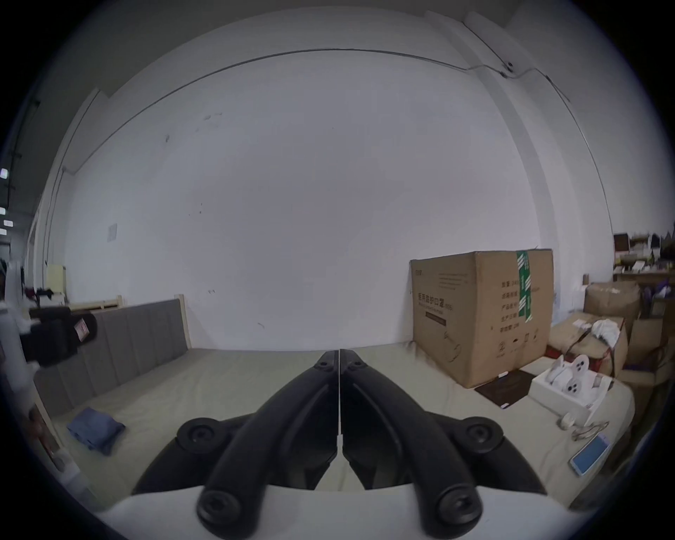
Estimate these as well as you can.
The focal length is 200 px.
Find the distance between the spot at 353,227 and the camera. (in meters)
about 1.168 meters
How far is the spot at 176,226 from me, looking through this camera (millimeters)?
about 1130 millimeters
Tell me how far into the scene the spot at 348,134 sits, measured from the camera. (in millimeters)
about 1173 millimeters
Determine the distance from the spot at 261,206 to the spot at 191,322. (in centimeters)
about 94.0 centimeters
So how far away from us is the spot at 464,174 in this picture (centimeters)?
about 118.4 centimeters
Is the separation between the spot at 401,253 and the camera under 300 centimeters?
yes
